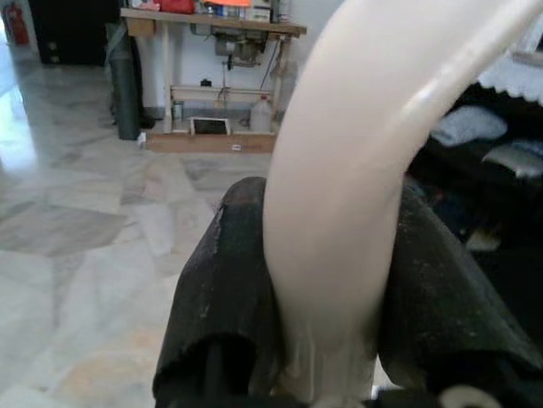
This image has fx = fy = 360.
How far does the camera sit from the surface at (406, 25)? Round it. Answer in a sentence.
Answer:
In this image, the depth of the surface at (406, 25) is roughly 8 cm.
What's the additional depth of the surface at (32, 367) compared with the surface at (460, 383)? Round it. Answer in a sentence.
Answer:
Along the depth axis, the surface at (32, 367) lies beyond the surface at (460, 383) by 83 cm.
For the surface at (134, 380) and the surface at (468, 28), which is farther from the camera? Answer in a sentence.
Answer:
Of the pair the surface at (134, 380) and the surface at (468, 28), the one farther out is the surface at (134, 380).
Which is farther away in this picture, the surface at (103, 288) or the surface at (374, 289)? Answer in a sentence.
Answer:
When the surface at (103, 288) and the surface at (374, 289) are compared by camera distance, the farther is the surface at (103, 288).
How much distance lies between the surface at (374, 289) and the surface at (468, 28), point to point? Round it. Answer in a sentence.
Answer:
The estimated distance from the surface at (468, 28) to the surface at (374, 289) is 6 cm.
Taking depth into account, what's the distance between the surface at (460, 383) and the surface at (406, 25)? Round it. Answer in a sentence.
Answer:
The straight-line distance between the surface at (460, 383) and the surface at (406, 25) is 8 cm.
